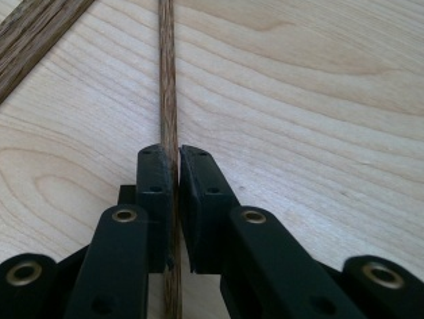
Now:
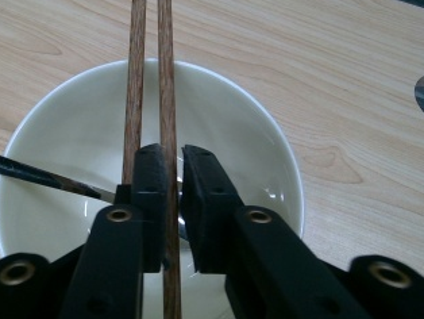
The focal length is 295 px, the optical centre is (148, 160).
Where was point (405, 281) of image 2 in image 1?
on the gripper
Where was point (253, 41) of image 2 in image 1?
out of view
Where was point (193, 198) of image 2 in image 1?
on the gripper
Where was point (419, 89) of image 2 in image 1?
out of view
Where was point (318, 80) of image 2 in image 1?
out of view
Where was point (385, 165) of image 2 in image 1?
out of view
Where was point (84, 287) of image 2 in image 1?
on the gripper
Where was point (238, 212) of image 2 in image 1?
on the gripper
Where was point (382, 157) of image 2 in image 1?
out of view
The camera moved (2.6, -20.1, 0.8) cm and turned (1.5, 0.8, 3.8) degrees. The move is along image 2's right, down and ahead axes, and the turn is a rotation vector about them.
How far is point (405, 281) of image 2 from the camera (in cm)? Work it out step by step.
Same point in image 1: it moves with the camera, so can't triangulate
Depth by eye ≈ 5.4 cm
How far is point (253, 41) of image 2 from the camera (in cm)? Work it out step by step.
Same point in image 1: out of view, so can't triangulate
Depth by eye ≈ 23.1 cm
